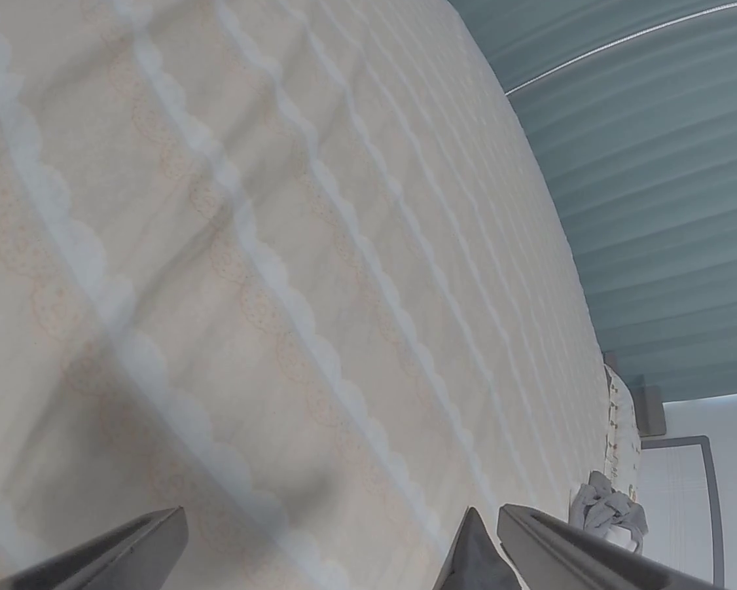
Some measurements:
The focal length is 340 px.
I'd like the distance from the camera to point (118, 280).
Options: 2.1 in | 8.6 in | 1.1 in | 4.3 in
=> 4.3 in
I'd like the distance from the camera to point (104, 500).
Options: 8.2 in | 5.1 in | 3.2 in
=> 3.2 in
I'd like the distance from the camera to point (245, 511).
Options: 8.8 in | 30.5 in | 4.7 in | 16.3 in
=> 4.7 in
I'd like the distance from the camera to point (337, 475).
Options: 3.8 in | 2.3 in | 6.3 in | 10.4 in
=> 6.3 in
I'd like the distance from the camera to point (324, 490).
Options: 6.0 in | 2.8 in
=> 6.0 in
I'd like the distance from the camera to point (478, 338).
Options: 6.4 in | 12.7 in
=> 12.7 in
